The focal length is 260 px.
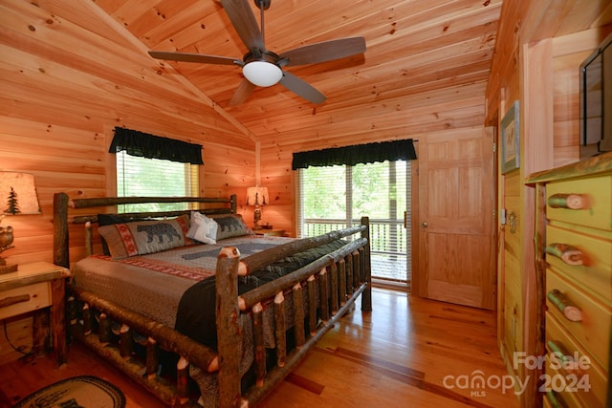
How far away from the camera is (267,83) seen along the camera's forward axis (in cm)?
189

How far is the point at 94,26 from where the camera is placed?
98.0 inches

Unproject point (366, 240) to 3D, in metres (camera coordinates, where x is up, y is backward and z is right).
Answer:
(-0.39, -2.75, 0.65)

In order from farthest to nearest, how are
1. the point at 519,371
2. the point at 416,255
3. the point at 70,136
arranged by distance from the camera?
the point at 416,255 > the point at 70,136 > the point at 519,371

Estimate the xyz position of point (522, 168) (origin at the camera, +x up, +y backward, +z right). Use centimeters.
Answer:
(20, -143, 122)

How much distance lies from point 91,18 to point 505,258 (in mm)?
4278

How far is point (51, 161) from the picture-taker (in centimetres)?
228

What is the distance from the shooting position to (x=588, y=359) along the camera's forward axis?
2.41 feet

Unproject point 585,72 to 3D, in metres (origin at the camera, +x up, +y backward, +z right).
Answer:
(0.61, -1.18, 1.30)

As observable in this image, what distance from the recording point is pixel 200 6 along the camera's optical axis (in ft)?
7.67

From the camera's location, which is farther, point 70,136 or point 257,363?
point 70,136

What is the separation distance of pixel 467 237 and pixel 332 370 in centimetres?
220

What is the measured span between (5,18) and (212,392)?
3.13 metres

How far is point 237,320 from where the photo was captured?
1097mm

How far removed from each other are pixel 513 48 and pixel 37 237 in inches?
153

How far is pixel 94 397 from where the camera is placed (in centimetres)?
162

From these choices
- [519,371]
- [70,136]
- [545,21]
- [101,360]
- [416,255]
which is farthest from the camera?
[416,255]

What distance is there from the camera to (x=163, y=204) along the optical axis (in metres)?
3.20

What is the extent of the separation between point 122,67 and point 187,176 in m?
1.38

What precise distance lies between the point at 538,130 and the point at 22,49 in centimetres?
375

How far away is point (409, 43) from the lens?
7.88ft

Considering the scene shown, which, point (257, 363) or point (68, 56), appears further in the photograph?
point (68, 56)

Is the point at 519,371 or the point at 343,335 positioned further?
the point at 343,335
